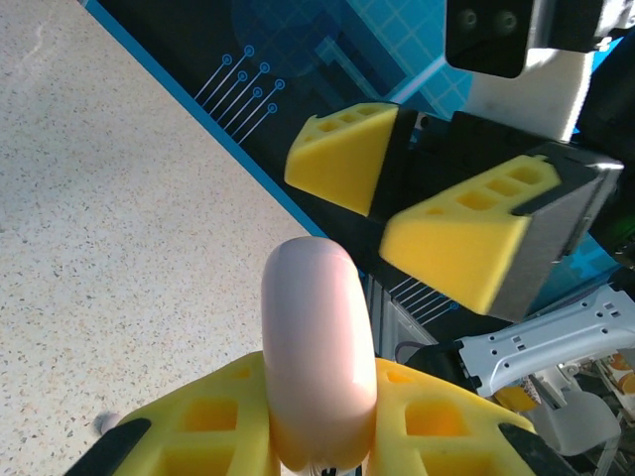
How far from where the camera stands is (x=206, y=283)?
1.459ft

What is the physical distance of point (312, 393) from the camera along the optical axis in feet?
0.202

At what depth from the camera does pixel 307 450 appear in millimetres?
63

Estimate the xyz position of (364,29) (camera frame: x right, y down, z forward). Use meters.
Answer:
(0.074, -0.328, 0.604)

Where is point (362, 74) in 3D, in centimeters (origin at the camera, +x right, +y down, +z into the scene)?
(7.5, -26.8, 63.5)

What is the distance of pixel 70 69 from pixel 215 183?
228mm

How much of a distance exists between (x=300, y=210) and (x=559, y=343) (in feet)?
1.553

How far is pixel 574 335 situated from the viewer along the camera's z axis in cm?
42.7

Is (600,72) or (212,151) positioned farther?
(212,151)

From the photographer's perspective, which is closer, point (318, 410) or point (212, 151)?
point (318, 410)

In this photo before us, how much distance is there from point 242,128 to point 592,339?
2.014 feet

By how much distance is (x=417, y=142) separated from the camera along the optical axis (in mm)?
213

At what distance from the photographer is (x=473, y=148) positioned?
0.174m

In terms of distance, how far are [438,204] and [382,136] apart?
7.7 centimetres

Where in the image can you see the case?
(317, 348)

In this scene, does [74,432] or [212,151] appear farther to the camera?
[212,151]

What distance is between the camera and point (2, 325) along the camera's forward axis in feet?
0.891

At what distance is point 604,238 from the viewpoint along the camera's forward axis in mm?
242
